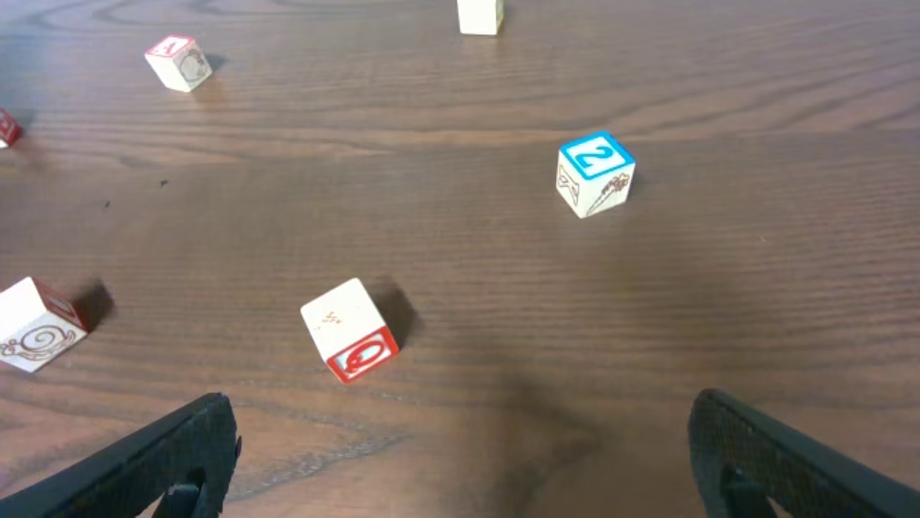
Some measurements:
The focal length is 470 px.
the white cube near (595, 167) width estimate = 1.7 in
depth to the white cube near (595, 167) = 9.4 in
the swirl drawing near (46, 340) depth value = 9.2 in
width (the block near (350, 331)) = 1.2 in
